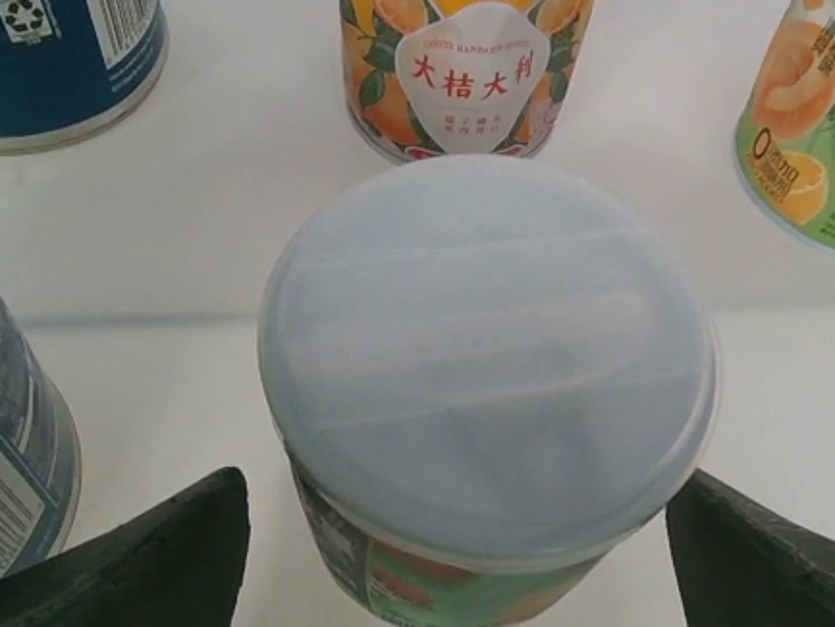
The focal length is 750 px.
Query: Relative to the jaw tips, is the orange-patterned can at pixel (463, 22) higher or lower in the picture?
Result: higher
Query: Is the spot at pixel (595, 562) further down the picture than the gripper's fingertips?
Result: yep
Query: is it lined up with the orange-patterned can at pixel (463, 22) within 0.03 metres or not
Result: nope
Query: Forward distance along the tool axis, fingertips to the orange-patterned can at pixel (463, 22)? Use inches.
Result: 3.7 inches
